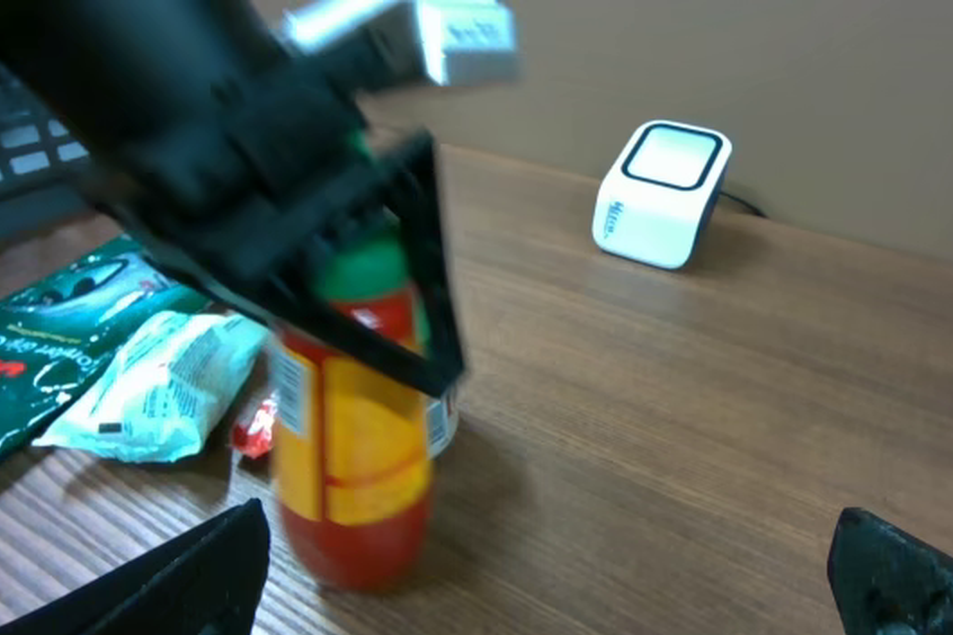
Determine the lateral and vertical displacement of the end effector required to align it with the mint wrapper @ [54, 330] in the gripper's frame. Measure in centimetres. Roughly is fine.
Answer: 31 left and 8 down
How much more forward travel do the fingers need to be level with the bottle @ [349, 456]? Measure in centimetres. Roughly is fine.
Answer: 9
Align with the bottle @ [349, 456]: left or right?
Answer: left
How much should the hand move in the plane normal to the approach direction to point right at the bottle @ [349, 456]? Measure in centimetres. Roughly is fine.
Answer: 7 left and 5 down
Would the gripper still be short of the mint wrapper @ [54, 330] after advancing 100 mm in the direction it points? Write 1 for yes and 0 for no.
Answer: 1
